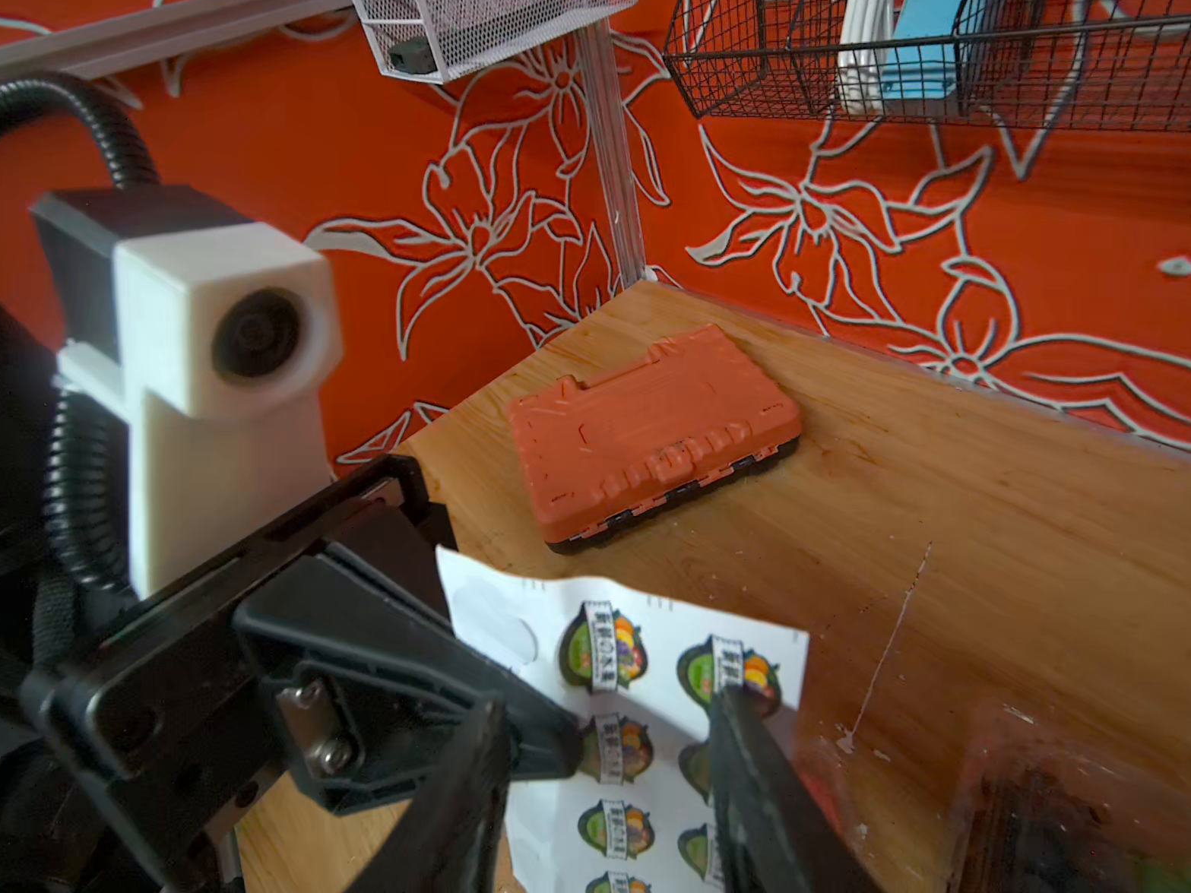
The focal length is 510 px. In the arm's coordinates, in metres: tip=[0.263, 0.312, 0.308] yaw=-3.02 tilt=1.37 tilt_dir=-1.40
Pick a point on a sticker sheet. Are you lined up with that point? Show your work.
Sticker sheet: pixel (546, 819)
Spot straight below the gripper: (632, 756)
Offset right in the image: about -0.026 m
Offset up in the image: about -0.003 m
Image right, in the arm's axes = (cos(yaw), sin(yaw)) = (cos(-3.02), sin(-3.02)) = (-0.993, -0.121)
Image up, in the arm's axes = (-sin(yaw), cos(yaw)) = (0.121, -0.993)
Move = offset right * image right + offset up * image up = -0.026 * (-0.993, -0.121) + (-0.003) * (0.121, -0.993) = (0.025, 0.006) m
Goal = tip + move = (0.263, 0.312) + (0.025, 0.006) = (0.288, 0.318) m
Length of the move = sqrt(0.025^2 + 0.006^2) = 0.026 m
Lined up (within 0.02 m)? 0.026 >= 0.02, so no
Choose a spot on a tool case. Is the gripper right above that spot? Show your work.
Tool case: pixel (649, 438)
Spot straight below the gripper: (632, 756)
Offset right in the image: about -0.015 m (as if seen from straight overhead; perspective puts the point's pixel right of the landing spot)
Offset up in the image: about 0.337 m
Image right, in the arm's axes = (cos(yaw), sin(yaw)) = (cos(-3.02), sin(-3.02)) = (-0.993, -0.121)
Image up, in the arm's axes = (-sin(yaw), cos(yaw)) = (0.121, -0.993)
Move = offset right * image right + offset up * image up = -0.015 * (-0.993, -0.121) + 0.337 * (0.121, -0.993) = (0.056, -0.333) m
Goal = tip + move = (0.263, 0.312) + (0.056, -0.333) = (0.319, -0.021) m
Length of the move = sqrt(0.056^2 + (-0.333)^2) = 0.338 m
Lined up (within 0.02 m)? 0.338 >= 0.02, so no
